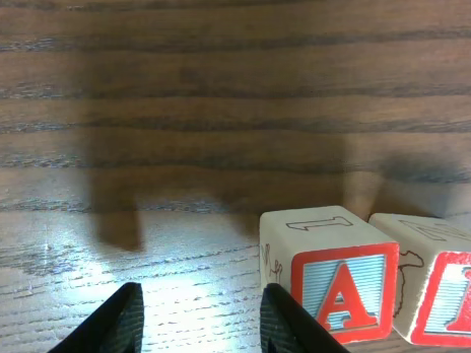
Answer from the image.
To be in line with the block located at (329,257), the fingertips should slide 3.4 centimetres right.
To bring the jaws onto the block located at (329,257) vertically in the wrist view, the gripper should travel 1.9 centimetres up.
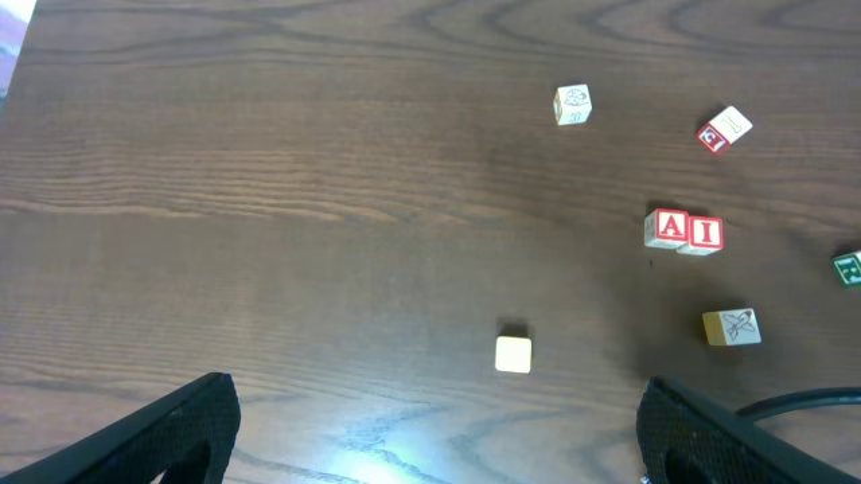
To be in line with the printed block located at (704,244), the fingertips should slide 24.8 centimetres right.
